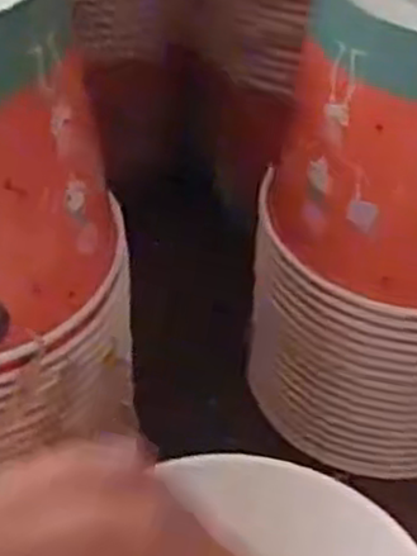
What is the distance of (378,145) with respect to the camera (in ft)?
1.269

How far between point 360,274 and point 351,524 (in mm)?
158

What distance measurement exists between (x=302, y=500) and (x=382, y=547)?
34mm

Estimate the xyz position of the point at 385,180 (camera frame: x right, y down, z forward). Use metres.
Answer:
(0.078, -0.043, 0.393)

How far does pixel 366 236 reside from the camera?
423 millimetres

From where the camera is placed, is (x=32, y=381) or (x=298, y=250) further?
(x=298, y=250)

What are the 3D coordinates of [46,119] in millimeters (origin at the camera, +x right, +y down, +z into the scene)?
(-59, -57, 334)

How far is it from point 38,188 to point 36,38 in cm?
5.5

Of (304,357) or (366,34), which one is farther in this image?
(304,357)

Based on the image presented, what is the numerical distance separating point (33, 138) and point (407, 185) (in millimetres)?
160

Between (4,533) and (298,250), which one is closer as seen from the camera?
(4,533)

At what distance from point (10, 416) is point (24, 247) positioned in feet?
0.245

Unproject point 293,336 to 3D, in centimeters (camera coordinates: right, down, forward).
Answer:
(4.7, 3.2, 49.2)

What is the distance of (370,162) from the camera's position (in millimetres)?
392

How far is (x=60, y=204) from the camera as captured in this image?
355 mm

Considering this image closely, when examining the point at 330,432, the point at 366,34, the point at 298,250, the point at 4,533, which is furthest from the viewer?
the point at 330,432

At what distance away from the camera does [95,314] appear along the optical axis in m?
0.400

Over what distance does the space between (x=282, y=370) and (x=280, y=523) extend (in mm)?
195

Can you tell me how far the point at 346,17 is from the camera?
37.1 cm

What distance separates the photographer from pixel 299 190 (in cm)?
44.7

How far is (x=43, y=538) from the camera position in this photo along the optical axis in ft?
0.666

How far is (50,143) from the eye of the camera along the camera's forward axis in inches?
13.36

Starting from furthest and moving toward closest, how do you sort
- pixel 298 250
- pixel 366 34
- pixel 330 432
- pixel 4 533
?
pixel 330 432, pixel 298 250, pixel 366 34, pixel 4 533
